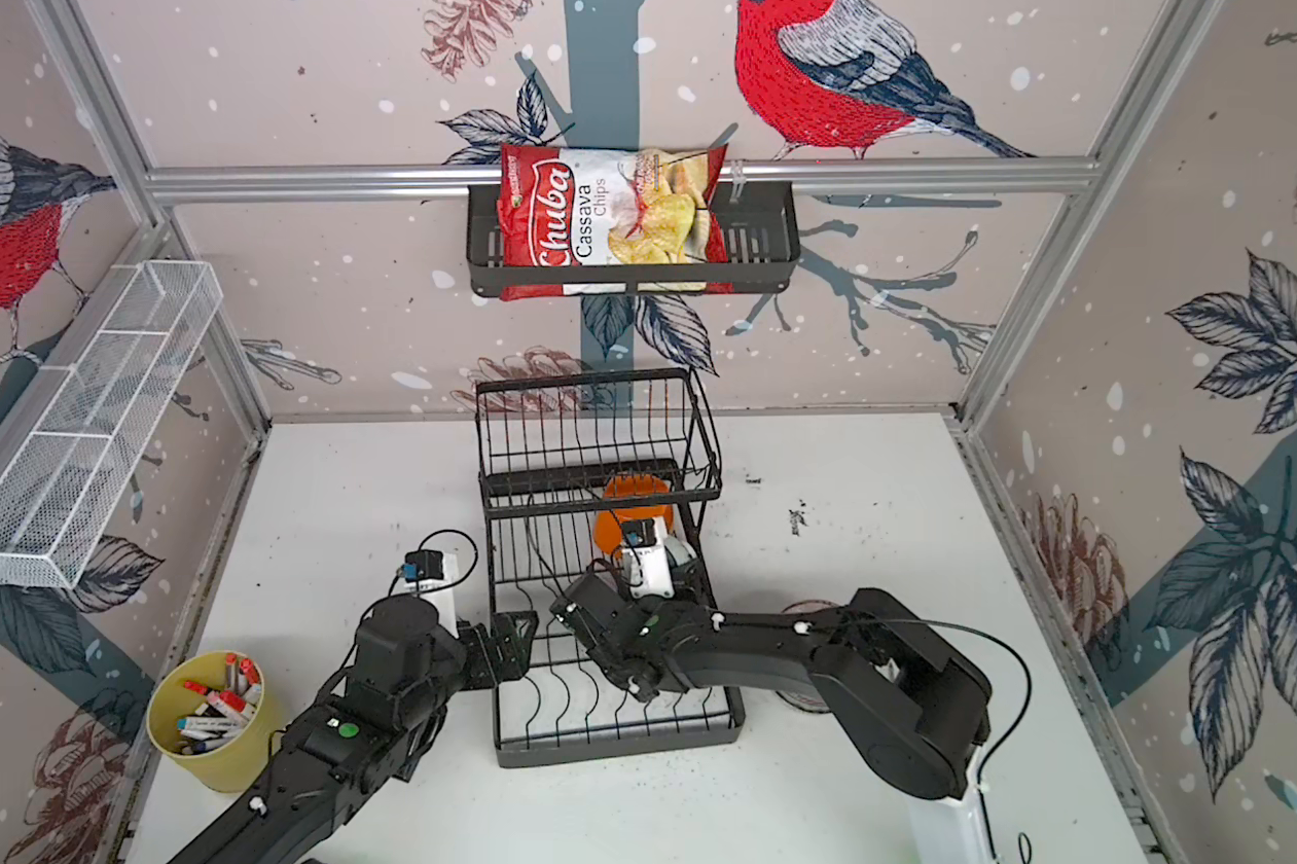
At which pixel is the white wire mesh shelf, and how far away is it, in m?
(146, 330), 0.902 m
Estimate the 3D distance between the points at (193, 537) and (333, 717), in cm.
66.1
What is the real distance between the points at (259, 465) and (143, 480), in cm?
23.9
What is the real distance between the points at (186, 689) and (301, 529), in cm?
35.0
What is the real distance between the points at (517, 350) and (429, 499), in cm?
27.3
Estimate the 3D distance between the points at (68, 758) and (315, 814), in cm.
46.9
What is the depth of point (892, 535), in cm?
108.3
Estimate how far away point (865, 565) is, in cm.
106.2
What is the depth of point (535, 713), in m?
0.886
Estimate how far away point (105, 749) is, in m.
0.885
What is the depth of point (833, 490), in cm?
114.6
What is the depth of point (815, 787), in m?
0.850
